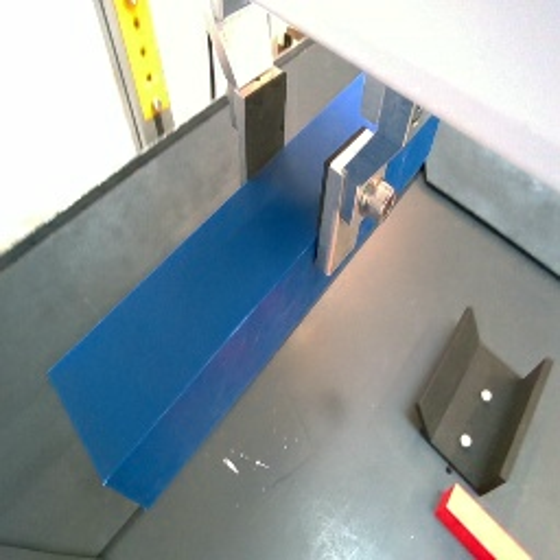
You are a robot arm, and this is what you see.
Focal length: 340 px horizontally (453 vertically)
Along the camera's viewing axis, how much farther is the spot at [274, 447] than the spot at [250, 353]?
Close to 20.7 centimetres.
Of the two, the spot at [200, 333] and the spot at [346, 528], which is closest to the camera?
Going with the spot at [200, 333].
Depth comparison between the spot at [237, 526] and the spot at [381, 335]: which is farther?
It's the spot at [381, 335].
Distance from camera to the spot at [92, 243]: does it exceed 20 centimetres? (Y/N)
Y
